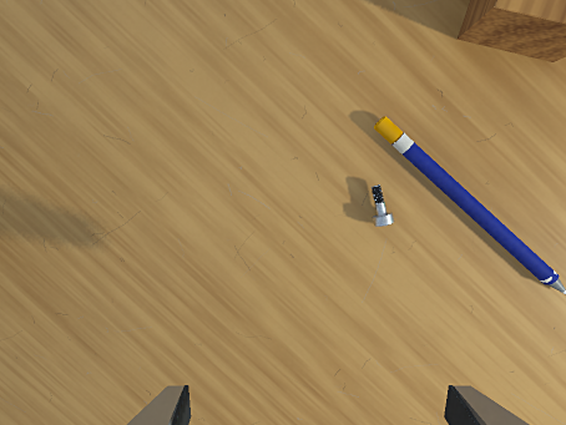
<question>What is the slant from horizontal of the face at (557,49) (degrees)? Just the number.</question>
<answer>90</answer>
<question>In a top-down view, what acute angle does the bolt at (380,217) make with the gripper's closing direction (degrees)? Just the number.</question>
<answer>75</answer>
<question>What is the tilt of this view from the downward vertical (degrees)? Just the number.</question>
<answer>7</answer>
